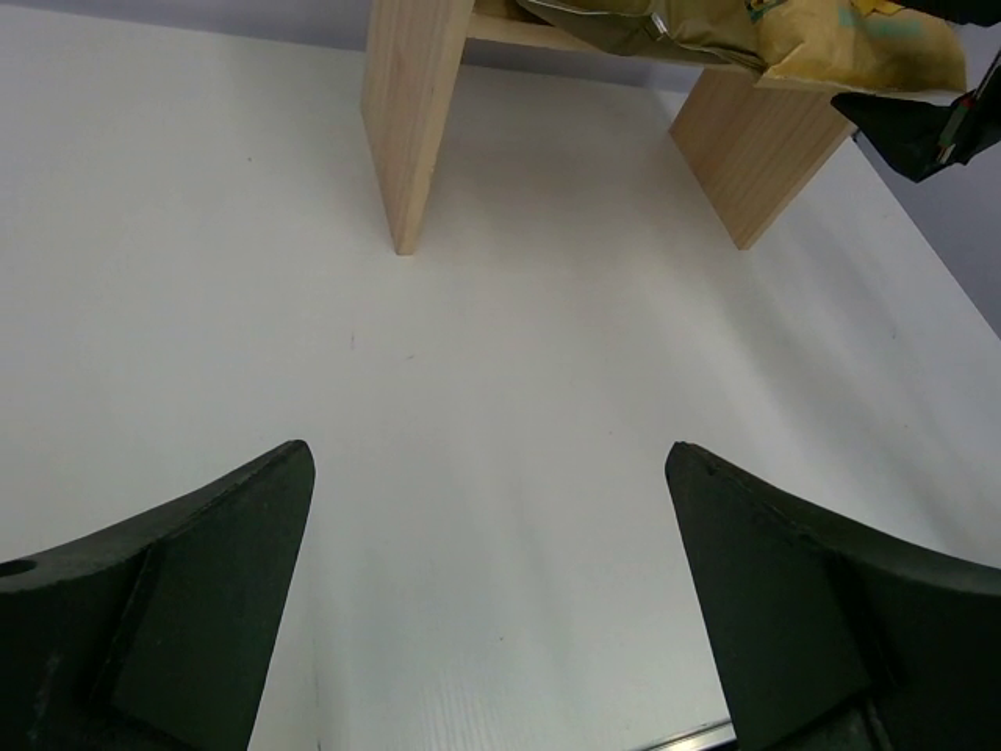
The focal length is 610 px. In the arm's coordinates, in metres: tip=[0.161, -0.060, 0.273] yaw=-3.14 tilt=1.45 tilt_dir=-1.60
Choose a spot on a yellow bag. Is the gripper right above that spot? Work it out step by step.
Yellow bag: pixel (861, 46)
Spot straight below the gripper: (377, 647)
Error right in the image ~ 0.256 m
Error up in the image ~ 0.352 m
Image right, in the arm's axes = (cos(yaw), sin(yaw)) = (cos(-3.14), sin(-3.14)) = (-1.000, -0.002)
Image up, in the arm's axes = (-sin(yaw), cos(yaw)) = (0.002, -1.000)
Move = error right * image right + error up * image up = 0.256 * (-1.000, -0.002) + 0.352 * (0.002, -1.000) = (-0.255, -0.353) m
New position = tip + move = (0.161, -0.060) + (-0.255, -0.353) = (-0.094, -0.413) m
Length of the move = sqrt((-0.255)**2 + (-0.353)**2) = 0.435 m
Lined up (within 0.02 m)? 0.435 >= 0.02, so no
